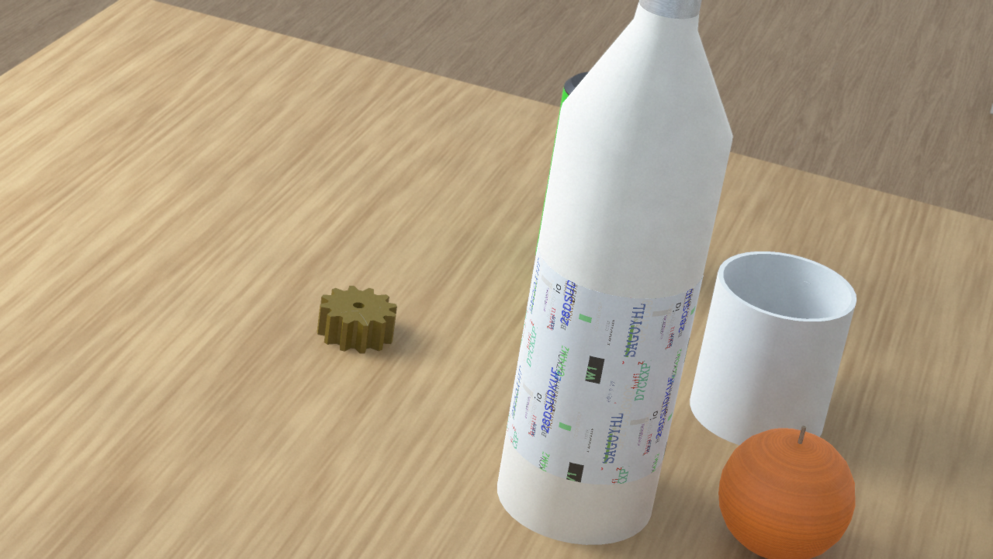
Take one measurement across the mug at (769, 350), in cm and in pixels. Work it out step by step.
True size ≈ 8.1 cm
Edges: (703, 336), (838, 366)
Apparent size = √((838 - 703)² + (366 - 336)²) = 138 px
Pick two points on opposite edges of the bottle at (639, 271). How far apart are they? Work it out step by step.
True size ≈ 8.6 cm
Edges: (536, 254), (701, 282)
Apparent size = √((701 - 536)² + (282 - 254)²) = 167 px
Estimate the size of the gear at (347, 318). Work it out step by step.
True size ≈ 4.6 cm
Edges: (319, 315), (394, 324)
Apparent size = √((394 - 319)² + (324 - 315)²) = 76 px
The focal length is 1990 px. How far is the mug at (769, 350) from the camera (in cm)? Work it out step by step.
Distance from the camera = focal length × true size / apparent size = 1990 × 8.1 / 138 = 116.8 cm
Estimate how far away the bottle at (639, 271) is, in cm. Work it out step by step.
Distance from the camera = focal length × true size / apparent size = 1990 × 8.6 / 167 = 102.5 cm
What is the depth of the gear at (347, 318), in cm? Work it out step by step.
Distance from the camera = focal length × true size / apparent size = 1990 × 4.6 / 76 = 120.4 cm
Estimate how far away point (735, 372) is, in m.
1.172
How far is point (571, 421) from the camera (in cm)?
104.5
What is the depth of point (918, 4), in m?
4.089
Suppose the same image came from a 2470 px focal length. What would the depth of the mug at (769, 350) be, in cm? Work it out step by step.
Distance from the camera = focal length × true size / apparent size = 2470 × 8.1 / 138 = 145.0 cm
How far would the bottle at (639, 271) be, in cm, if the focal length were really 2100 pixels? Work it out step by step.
Distance from the camera = focal length × true size / apparent size = 2100 × 8.6 / 167 = 108.1 cm
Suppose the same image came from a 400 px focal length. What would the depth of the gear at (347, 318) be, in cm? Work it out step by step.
Distance from the camera = focal length × true size / apparent size = 400 × 4.6 / 76 = 24.2 cm
